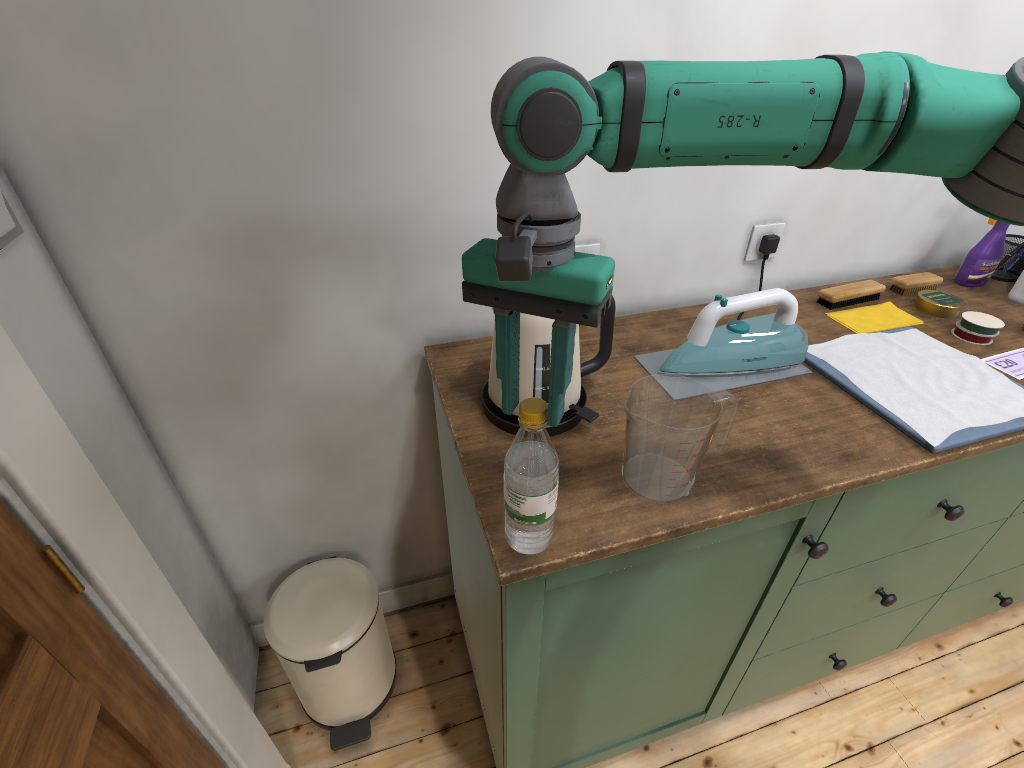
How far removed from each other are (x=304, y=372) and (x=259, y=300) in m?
0.169

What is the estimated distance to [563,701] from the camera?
940mm

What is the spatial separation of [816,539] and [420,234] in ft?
2.828

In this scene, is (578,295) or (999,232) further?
(999,232)

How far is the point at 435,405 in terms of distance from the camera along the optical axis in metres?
1.141

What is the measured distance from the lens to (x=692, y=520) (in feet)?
2.284

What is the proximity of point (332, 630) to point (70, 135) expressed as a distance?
984mm

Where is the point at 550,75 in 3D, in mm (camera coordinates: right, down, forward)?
(26, -205, 343)

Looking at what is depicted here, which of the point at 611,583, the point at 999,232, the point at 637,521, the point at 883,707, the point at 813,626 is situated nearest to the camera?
the point at 637,521

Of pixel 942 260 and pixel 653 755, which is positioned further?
pixel 942 260

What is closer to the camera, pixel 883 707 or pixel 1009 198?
pixel 1009 198

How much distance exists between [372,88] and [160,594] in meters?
0.790

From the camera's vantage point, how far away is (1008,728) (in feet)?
4.257

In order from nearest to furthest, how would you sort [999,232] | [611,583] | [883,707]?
[611,583]
[999,232]
[883,707]

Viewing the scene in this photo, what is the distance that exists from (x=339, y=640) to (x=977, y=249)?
174.0 centimetres

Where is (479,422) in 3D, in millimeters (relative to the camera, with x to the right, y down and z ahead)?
(-54, 64, 861)

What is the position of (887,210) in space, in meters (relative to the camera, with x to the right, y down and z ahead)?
(0.910, -0.421, 1.252)

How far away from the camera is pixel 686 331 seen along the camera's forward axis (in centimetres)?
111.1

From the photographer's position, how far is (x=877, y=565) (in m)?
1.003

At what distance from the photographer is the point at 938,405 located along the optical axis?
0.877 metres

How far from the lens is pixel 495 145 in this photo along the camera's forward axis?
2.945ft

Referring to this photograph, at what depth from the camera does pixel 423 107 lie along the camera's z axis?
0.832 meters

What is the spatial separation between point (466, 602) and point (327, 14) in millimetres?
1172
